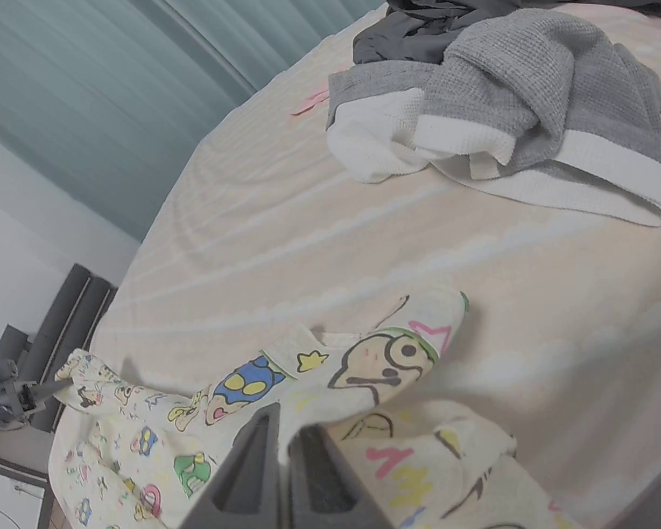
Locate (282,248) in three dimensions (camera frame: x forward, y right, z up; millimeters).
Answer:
(306, -52, 18)

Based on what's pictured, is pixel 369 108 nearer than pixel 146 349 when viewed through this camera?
Yes

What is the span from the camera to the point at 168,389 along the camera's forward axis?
0.924ft

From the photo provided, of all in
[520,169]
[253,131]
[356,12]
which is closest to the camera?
[520,169]

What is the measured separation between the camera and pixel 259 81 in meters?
1.180

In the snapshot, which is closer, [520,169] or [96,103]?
[520,169]

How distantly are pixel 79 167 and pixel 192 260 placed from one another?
191.9cm

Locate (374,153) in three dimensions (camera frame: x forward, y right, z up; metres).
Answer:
(0.259, 0.045, 0.105)

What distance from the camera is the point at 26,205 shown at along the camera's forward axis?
123.4cm

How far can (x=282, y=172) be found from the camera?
416 mm

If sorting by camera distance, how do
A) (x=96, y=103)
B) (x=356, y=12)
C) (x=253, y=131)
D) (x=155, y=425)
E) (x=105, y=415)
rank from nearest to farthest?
(x=155, y=425)
(x=105, y=415)
(x=253, y=131)
(x=356, y=12)
(x=96, y=103)

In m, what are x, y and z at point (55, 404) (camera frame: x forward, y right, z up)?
(1.073, -1.643, -0.898)

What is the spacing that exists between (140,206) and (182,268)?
182.2cm

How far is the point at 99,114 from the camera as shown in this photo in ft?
3.839

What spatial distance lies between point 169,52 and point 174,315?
1.392m

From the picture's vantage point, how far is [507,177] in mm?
179

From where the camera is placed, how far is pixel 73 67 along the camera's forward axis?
0.908 meters

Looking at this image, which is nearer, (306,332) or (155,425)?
(306,332)

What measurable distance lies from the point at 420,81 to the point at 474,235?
0.440 ft

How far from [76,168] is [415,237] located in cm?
229.3

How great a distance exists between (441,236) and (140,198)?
216.2 centimetres

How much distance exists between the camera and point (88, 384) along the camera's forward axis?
0.275 meters

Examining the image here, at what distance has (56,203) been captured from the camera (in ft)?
4.748
